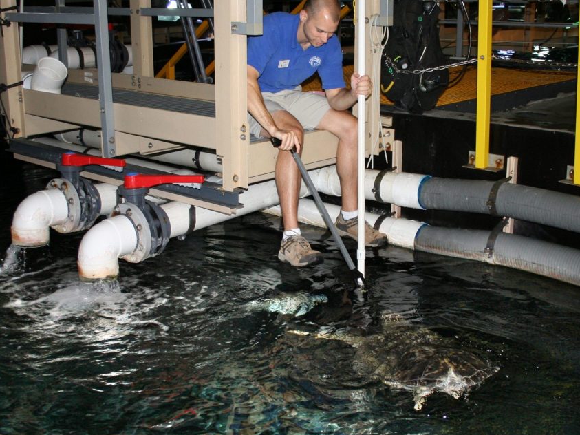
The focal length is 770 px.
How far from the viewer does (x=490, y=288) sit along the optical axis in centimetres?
455

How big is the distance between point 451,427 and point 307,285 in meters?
1.72

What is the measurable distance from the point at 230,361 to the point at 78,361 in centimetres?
73

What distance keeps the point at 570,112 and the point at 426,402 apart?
3.17m

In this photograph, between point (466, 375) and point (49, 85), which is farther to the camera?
point (49, 85)

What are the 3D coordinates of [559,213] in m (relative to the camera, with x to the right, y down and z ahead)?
(1.60, -0.02, 4.52)

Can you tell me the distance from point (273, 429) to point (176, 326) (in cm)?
117

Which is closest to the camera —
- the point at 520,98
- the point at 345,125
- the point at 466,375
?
the point at 466,375

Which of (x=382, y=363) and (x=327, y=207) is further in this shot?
(x=327, y=207)

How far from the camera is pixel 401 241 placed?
17.5ft

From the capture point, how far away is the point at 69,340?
3954 mm

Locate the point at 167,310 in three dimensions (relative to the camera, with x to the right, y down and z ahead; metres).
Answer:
(-0.68, 0.51, 4.32)

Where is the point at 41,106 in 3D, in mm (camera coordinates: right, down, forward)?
(-1714, -768, 5415)

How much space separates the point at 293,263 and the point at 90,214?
1494 mm

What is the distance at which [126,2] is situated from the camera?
492 inches

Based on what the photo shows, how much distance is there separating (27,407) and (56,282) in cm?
151

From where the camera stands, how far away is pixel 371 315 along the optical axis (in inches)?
164

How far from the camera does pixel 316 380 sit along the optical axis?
11.4 ft

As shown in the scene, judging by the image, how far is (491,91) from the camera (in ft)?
19.3

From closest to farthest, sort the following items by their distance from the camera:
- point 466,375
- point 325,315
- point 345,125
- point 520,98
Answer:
point 466,375, point 325,315, point 345,125, point 520,98

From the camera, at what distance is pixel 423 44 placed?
5374 millimetres

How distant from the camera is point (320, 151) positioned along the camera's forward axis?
16.3 ft

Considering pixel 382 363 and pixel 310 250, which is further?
pixel 310 250
